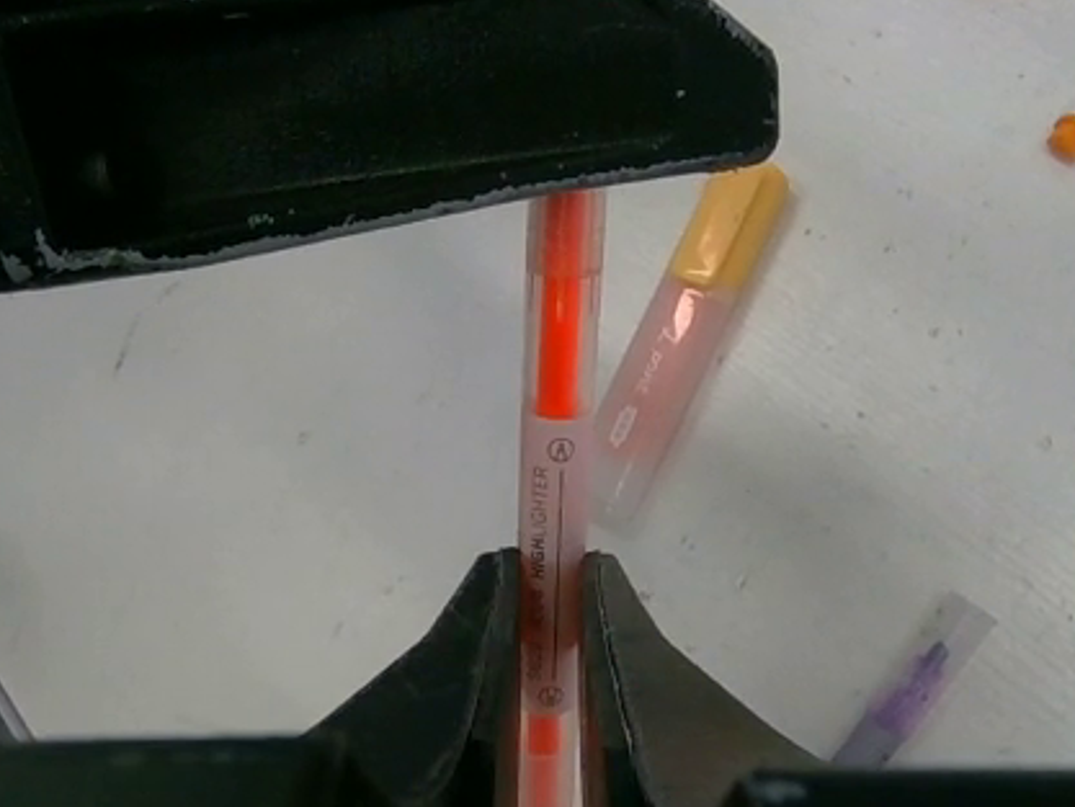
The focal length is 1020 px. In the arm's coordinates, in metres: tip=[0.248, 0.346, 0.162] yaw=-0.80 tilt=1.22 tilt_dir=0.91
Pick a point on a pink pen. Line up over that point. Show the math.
Pink pen: at (658, 375)
Going straight down, the gripper lands at: (547, 537)
Offset right in the image ≈ -0.019 m (as if seen from straight overhead; perspective puts the point's pixel right of the landing spot)
Offset up in the image ≈ 0.074 m
Image right, in the arm's axes = (cos(yaw), sin(yaw)) = (cos(-0.80), sin(-0.80)) = (0.697, -0.717)
Image up, in the arm's axes = (-sin(yaw), cos(yaw)) = (0.717, 0.697)
Move = offset right * image right + offset up * image up = -0.019 * (0.697, -0.717) + 0.074 * (0.717, 0.697) = (0.040, 0.065) m
Goal = tip + move = (0.248, 0.346) + (0.040, 0.065) = (0.288, 0.411) m
Distance to move = sqrt(0.040^2 + 0.065^2) = 0.076 m
Lined up already (within 0.02 m)? 0.076 >= 0.02, so no
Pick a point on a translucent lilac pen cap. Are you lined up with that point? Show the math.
Translucent lilac pen cap: at (957, 625)
Going straight down, the gripper lands at: (547, 537)
Offset right in the image ≈ 0.054 m
Offset up in the image ≈ 0.000 m
Image right, in the arm's axes = (cos(yaw), sin(yaw)) = (cos(-0.80), sin(-0.80)) = (0.697, -0.717)
Image up, in the arm's axes = (-sin(yaw), cos(yaw)) = (0.717, 0.697)
Move = offset right * image right + offset up * image up = 0.054 * (0.697, -0.717) + 0.000 * (0.717, 0.697) = (0.038, -0.039) m
Goal = tip + move = (0.248, 0.346) + (0.038, -0.039) = (0.286, 0.307) m
Distance to move = sqrt(0.038^2 + (-0.039)^2) = 0.054 m
Lined up (within 0.02 m)? 0.054 >= 0.02, so no
